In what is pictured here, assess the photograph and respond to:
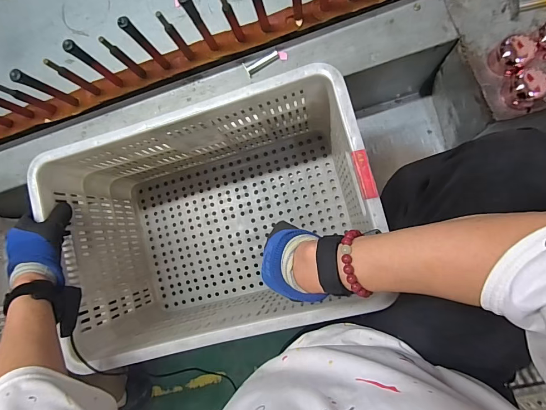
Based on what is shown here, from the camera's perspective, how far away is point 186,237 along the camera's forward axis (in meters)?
0.791

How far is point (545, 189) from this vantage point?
28.7cm

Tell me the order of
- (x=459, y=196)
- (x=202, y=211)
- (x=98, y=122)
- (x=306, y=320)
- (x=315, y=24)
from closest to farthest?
(x=459, y=196) < (x=306, y=320) < (x=315, y=24) < (x=98, y=122) < (x=202, y=211)

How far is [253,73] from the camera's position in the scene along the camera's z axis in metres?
0.630

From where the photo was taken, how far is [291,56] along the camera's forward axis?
625mm

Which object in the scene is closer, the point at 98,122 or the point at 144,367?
the point at 98,122

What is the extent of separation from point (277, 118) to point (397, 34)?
256mm

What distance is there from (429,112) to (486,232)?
0.551 m

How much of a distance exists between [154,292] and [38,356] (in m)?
0.398

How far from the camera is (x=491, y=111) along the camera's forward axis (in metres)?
0.565

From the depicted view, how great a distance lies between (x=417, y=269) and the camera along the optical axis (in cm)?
30.3

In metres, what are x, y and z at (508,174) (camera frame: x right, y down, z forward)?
(0.208, -0.027, 0.300)

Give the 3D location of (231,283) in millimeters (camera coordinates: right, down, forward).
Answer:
(-96, 182, 769)

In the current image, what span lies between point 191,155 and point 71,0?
0.413 meters

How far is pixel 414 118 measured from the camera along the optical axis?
2.466 feet

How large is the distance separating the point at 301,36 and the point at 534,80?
39.2 centimetres

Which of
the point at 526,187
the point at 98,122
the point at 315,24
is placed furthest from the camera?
the point at 98,122

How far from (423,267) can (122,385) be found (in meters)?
1.268

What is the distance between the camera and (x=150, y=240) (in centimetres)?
80.7

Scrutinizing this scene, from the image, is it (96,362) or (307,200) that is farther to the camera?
(307,200)

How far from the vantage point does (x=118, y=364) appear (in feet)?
1.624

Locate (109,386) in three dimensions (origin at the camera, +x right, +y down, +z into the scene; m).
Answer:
(-0.541, 0.602, 1.094)

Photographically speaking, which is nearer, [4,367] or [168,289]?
[4,367]
